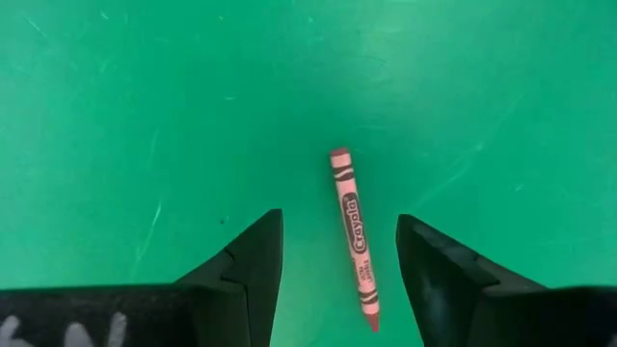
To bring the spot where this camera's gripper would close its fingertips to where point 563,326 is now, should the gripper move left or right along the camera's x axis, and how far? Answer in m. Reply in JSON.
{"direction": "right", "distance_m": 0.023}

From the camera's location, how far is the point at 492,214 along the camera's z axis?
0.476ft

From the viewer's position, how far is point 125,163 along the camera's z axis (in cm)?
14.2

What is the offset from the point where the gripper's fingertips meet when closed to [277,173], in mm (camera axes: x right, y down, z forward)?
(-27, -20, 34)

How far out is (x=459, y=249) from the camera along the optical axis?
0.078 meters

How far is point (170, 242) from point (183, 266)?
13 millimetres

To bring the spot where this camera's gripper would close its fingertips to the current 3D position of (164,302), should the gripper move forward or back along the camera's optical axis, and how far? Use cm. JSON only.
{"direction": "back", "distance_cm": 7.2}

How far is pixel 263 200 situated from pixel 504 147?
11.3cm

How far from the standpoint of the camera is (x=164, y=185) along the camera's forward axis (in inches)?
5.66

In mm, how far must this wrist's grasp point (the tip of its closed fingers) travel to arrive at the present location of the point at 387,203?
43

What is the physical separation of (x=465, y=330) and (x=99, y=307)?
0.066 meters

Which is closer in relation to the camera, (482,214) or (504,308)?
(504,308)

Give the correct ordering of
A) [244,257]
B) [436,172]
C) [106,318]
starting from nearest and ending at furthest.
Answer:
[106,318]
[244,257]
[436,172]

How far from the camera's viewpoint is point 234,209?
0.145 metres

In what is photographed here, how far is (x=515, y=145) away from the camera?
14.1cm

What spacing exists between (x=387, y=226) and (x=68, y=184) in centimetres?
15.0

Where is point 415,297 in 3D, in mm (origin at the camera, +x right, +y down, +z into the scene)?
(30, 36, 91)

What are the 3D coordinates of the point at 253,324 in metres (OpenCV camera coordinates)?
(-0.014, 0.034, 0.071)

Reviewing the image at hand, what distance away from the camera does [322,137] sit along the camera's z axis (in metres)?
0.140

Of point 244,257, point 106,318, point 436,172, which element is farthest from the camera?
point 436,172

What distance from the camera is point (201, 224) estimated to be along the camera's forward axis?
5.75 inches

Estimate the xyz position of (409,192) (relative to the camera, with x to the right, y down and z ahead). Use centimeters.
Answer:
(4.5, 0.8, 14.4)

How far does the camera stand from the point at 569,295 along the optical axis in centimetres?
4.1

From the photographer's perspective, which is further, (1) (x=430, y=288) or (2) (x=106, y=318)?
(1) (x=430, y=288)

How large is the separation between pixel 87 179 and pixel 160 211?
0.121 feet

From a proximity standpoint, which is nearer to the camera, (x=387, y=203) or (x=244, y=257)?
(x=244, y=257)
